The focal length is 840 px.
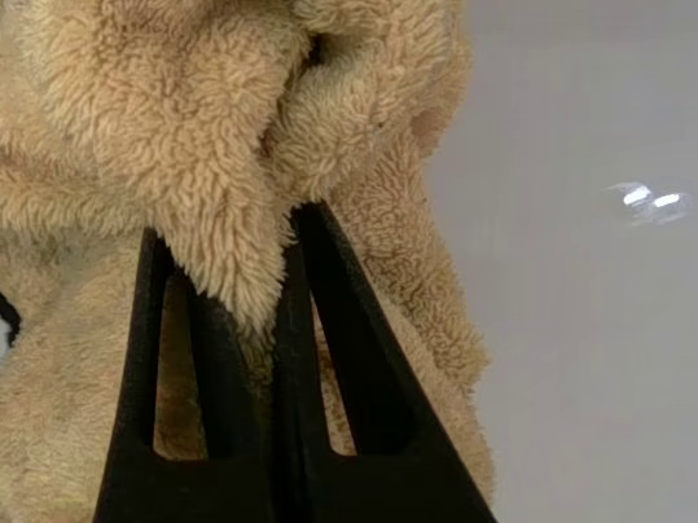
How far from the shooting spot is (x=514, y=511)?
0.329m

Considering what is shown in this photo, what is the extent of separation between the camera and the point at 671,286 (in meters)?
0.325

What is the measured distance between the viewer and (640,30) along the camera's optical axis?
0.317m

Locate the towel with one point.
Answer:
(150, 47)

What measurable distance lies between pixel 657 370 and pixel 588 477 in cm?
4.6

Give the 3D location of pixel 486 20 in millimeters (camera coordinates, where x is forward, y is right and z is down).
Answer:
(314, 48, -88)

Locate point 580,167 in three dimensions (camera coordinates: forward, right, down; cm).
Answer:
(31.9, 8.0, -3.4)

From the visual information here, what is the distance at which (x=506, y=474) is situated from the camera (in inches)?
12.88

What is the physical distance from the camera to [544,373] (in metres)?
0.324

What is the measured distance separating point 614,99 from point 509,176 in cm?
4.5

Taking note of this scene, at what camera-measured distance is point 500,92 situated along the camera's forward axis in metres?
0.316

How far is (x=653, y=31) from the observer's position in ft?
1.042

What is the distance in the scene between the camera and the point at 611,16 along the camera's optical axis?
0.317 metres

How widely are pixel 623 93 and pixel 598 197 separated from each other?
0.038 meters
